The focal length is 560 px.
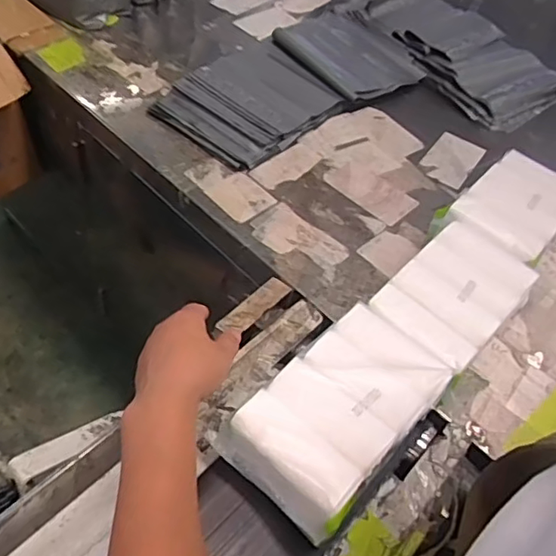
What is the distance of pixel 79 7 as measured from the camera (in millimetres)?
970

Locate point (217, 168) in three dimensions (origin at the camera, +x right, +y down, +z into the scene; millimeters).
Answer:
(-91, -166, 834)

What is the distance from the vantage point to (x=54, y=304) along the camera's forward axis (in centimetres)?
155.4

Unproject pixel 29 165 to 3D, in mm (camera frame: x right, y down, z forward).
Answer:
(-535, -242, 1169)

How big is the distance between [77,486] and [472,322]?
441mm

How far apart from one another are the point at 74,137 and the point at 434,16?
70.6cm

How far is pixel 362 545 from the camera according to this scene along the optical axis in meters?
0.54

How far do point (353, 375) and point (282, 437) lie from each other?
9.4 cm

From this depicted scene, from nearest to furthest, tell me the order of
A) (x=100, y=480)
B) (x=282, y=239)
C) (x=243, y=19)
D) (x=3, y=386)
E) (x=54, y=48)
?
(x=100, y=480)
(x=282, y=239)
(x=54, y=48)
(x=243, y=19)
(x=3, y=386)

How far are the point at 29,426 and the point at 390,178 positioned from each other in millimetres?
1076

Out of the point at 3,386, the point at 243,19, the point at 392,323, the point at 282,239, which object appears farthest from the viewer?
the point at 3,386

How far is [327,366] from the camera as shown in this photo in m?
0.56

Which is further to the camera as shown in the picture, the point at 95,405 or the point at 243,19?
the point at 95,405

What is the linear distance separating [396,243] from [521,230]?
0.515ft

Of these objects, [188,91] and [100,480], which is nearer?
[100,480]

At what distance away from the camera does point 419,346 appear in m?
0.59

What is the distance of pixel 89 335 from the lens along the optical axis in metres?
1.51

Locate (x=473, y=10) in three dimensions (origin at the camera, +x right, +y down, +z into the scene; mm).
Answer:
(381, -524, 1092)

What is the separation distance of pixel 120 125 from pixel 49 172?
427mm

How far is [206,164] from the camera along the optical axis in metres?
0.83

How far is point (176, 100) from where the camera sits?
89.3 cm

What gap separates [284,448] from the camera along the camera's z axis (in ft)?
1.66

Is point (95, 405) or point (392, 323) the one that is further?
point (95, 405)
